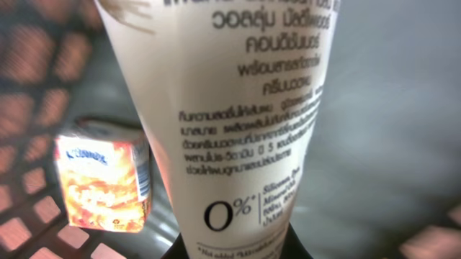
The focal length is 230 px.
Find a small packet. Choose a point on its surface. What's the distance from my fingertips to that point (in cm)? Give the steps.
Where the fingertips would meet: at (229, 212), depth ≈ 9.5 cm
Small packet: at (101, 153), depth ≈ 15.2 cm
Forward = object depth − fingertip depth = 15.2 − 9.5 = 5.7 cm
Right of the fingertips ≈ -8.4 cm
Down from the fingertips ≈ -1.8 cm
Distance = √(forward² + right² + down²) = √(5.7² + (-8.4)² + (-1.8)²) = 10.3 cm
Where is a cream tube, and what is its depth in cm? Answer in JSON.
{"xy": [223, 58], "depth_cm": 4.4}
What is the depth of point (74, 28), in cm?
12.0
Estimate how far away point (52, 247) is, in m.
0.168
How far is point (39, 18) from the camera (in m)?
0.102
